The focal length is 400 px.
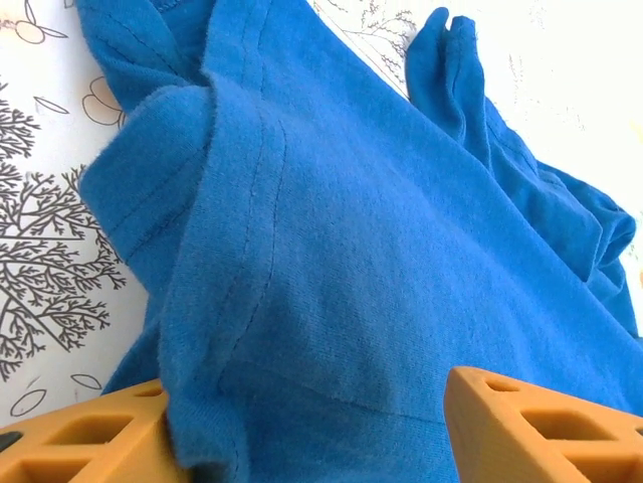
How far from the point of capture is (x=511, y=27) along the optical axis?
0.991 ft

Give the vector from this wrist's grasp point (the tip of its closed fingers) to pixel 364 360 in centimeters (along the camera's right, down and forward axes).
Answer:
(1.0, -0.6, 0.3)

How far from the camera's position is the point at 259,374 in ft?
0.279

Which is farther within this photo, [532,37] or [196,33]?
[532,37]

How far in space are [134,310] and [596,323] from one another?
0.228 meters

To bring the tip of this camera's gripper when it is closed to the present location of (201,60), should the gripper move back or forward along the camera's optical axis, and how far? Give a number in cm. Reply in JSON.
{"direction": "forward", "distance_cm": 3.2}

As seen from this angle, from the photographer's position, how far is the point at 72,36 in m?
0.109

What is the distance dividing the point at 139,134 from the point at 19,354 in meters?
0.061

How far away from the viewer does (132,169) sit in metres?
0.080

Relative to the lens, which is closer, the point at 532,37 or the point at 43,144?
the point at 43,144

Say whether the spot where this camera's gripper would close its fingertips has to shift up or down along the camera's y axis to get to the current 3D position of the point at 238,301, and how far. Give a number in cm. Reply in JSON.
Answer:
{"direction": "up", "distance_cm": 2.3}

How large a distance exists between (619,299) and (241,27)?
32.2 centimetres

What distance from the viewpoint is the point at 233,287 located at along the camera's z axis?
7.9 cm

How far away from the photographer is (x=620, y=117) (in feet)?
1.537

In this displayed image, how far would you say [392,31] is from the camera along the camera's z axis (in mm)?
204

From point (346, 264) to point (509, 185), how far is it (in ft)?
0.530

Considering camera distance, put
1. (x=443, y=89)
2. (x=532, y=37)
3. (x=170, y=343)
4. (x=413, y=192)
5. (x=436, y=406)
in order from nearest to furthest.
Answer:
(x=170, y=343), (x=436, y=406), (x=413, y=192), (x=443, y=89), (x=532, y=37)

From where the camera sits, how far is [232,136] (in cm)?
8.5

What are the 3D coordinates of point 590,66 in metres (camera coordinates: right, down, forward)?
(0.292, -0.186, 0.418)

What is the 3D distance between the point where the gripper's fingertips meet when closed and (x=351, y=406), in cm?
0.8

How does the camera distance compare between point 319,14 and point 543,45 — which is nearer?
point 319,14

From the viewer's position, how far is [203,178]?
0.256ft

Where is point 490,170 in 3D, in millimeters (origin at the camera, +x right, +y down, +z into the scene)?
(93, -38, 210)

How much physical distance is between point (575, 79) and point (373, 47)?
29.9 cm

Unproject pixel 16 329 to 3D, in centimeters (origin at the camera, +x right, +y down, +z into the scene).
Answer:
(-7.1, 2.1, 9.3)

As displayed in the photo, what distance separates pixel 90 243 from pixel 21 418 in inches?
1.72

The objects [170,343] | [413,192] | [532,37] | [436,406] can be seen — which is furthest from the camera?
[532,37]
